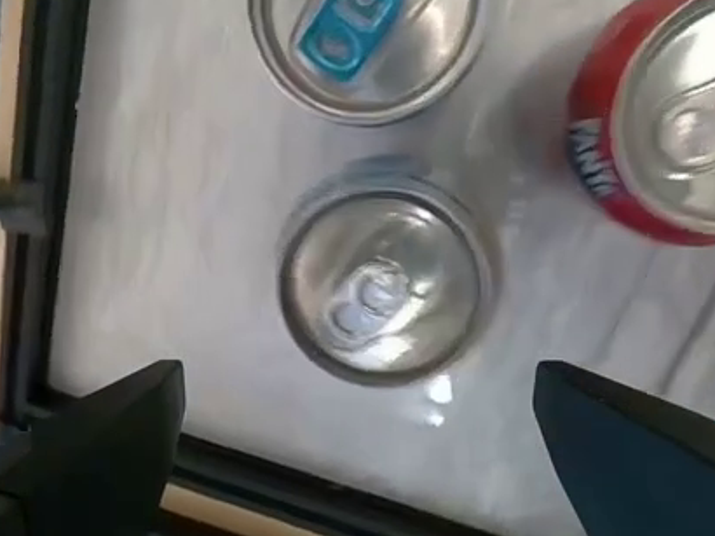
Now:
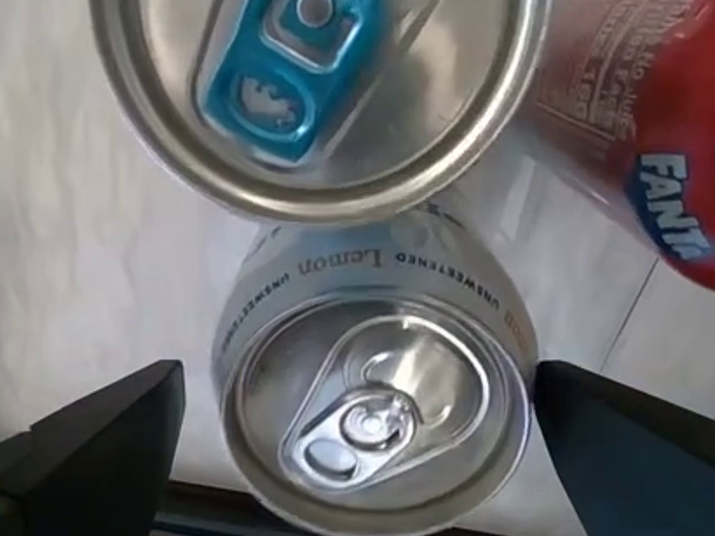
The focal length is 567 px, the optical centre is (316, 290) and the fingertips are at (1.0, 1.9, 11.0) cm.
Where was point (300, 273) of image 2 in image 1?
[343, 182]
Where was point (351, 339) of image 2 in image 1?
[370, 229]
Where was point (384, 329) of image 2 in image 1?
[394, 224]
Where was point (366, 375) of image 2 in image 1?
[380, 257]
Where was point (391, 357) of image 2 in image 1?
[397, 244]
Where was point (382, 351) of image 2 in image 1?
[391, 240]
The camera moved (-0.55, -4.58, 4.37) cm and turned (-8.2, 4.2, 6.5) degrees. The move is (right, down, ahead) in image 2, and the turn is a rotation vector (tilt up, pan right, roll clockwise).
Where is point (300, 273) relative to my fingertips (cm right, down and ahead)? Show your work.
Match in image 1: (343, 182)
Lens distortion: small
With the camera's turn undone = (343, 182) rotated by (8.2, -4.2, -6.5) degrees = (284, 95)
Parallax in y = 95 − 273 = -178 px
Pixels from centre = 95 − 290 = -195 px
Depth = (focal length × move down − pixels from centre × move ahead) ÷ parallax = (567 × (-4.58) − (-195) × 4.37) ÷ (-178) = (-2596.86 − (-852.15)) ÷ (-178) = -1744.71 ÷ (-178) = 9.8 cm
Right of the camera = (x − centre x) × depth ÷ focal length = (300 − 316) × 9.8 ÷ 567 = -0.3 cm
Down from the camera = (y − centre y) × depth ÷ focal length = (273 − 290) × 9.8 ÷ 567 = -0.3 cm
Offset = (right, down, depth) − fingertips = (-0.3, -0.3, 9.8) − (1.0, 1.9, 11.0) = (-1.3, -2.2, -1.2) cm
Would the fingertips close on that exact spot? no
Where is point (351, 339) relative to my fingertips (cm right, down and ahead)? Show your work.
Match in image 1: (370, 229)
Lens distortion: small
With the camera's turn undone = (370, 229) rotated by (8.2, -4.2, -6.5) degrees = (317, 142)
Parallax in y = 142 − 339 = -197 px
Pixels from centre = 142 − 290 = -148 px
Depth = (focal length × move down − pixels from centre × move ahead) ÷ parallax = (567 × (-4.58) − (-148) × 4.37) ÷ (-197) = (-2596.86 − (-646.76)) ÷ (-197) = -1950.1 ÷ (-197) = 9.9 cm
Right of the camera = (x − centre x) × depth ÷ focal length = (351 − 316) × 9.9 ÷ 567 = 0.6 cm
Down from the camera = (y − centre y) × depth ÷ focal length = (339 − 290) × 9.9 ÷ 567 = 0.9 cm
Offset = (right, down, depth) − fingertips = (0.6, 0.9, 9.9) − (1.0, 1.9, 11.0) = (-0.4, -1.0, -1.1) cm
Would the fingertips close on that exact spot? maybe
